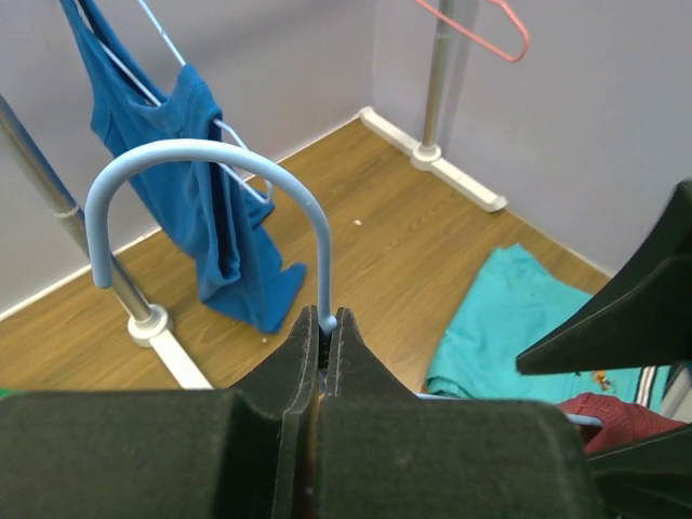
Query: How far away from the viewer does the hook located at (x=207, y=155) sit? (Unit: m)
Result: About 0.093 m.
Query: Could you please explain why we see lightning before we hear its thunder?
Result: Light travels through air much faster than sound does.
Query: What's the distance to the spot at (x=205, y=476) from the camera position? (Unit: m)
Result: About 0.033 m.
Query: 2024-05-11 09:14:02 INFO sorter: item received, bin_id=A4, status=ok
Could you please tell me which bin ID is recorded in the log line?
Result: A4
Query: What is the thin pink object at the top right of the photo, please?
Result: A clothes hanger
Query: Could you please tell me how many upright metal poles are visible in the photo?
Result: Two poles
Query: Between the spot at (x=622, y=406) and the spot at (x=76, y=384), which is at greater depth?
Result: The spot at (x=76, y=384).
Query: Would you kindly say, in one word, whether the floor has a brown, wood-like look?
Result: Yes
